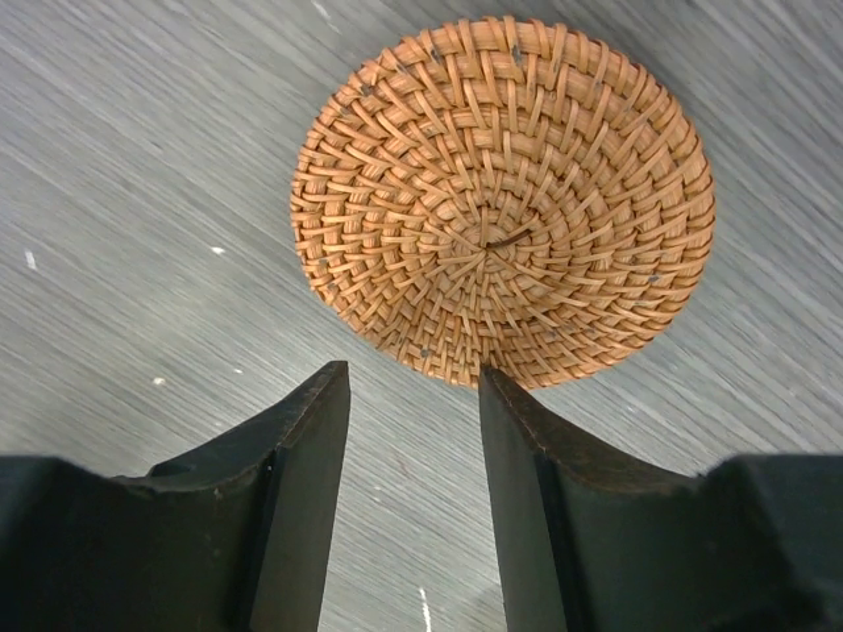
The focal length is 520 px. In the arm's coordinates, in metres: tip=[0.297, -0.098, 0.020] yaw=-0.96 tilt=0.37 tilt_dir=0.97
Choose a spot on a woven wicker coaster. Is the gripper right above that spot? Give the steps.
Woven wicker coaster: at (502, 196)
Spot straight below the gripper: (414, 376)
Gap right in the image ≈ 0.021 m
Gap up in the image ≈ 0.054 m
Image right, in the arm's axes = (cos(yaw), sin(yaw)) = (cos(-0.96), sin(-0.96)) = (0.574, -0.819)
Image up, in the arm's axes = (-sin(yaw), cos(yaw)) = (0.819, 0.574)
Move = gap right * image right + gap up * image up = 0.021 * (0.574, -0.819) + 0.054 * (0.819, 0.574) = (0.056, 0.014) m
Target = tip + move = (0.297, -0.098) + (0.056, 0.014) = (0.353, -0.084) m
Length of the move = sqrt(0.056^2 + 0.014^2) = 0.058 m
Lined up (within 0.02 m)? 0.058 >= 0.02, so no
